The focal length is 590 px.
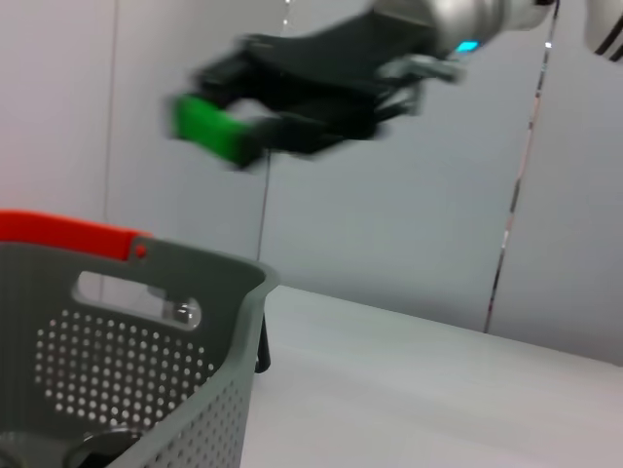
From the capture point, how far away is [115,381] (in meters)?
0.46

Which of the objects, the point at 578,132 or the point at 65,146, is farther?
the point at 578,132

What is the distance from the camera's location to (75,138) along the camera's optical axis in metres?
0.56

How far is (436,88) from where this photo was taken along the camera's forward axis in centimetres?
88.0

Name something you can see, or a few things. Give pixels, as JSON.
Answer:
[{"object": "green block", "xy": [205, 126]}]

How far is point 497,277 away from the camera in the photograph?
0.91 metres

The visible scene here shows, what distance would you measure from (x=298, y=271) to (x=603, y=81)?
52.7 cm

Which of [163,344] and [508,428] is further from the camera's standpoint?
[508,428]

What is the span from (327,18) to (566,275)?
0.52 meters

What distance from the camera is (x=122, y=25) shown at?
1.935 feet

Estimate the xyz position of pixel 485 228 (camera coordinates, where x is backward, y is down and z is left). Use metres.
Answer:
(-0.897, -0.014, -0.271)

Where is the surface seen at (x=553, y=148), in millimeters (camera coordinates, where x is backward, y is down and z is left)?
(-853, -127, -354)

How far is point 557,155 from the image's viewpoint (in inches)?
33.60

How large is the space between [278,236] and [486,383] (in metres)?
0.42

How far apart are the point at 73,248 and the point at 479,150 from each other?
0.62 m

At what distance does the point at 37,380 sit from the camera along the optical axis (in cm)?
47.9

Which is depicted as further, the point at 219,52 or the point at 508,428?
the point at 219,52

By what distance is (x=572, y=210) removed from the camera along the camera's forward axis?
33.87 inches
